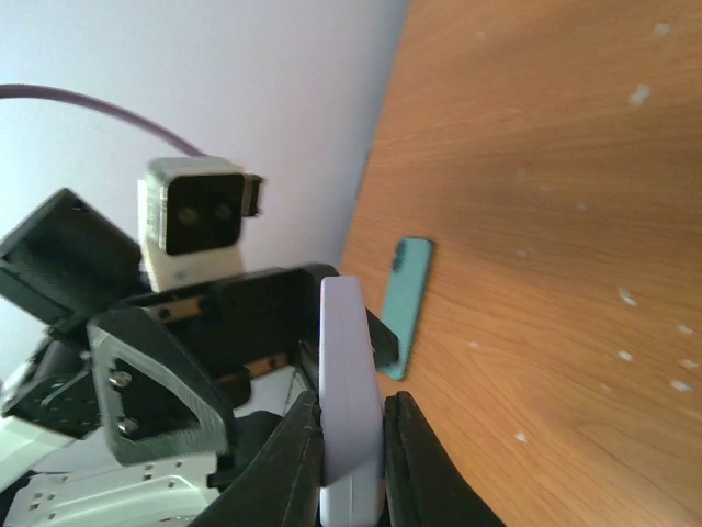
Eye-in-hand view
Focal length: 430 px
Depth estimate for the surface at [520, 239], please. Measure in centimetres. Round it.
32
Is the surface at [354, 292] set back farther from the camera than the surface at [170, 317]? Answer yes or no.
no
How far off is the surface at [170, 317] from the surface at [70, 494], in centimetres? Round it.
31
Distance of the surface at [229, 348] from camera < 10 cm? Answer yes or no.
no
Am I right that the surface at [237, 255] is closer to the camera than the surface at [70, 494], or not? Answer yes or no.
yes
Find the real distance, not the image one, between the surface at [520, 239] and the surface at [237, 255]. Measure in centimetres. Round it.
21
If I'm looking through this camera, how far away is the surface at [366, 48], in centimetres? Round it.
68
how far away is the surface at [366, 48] from the surface at [354, 292]
Measure in centimetres. Round it.
67
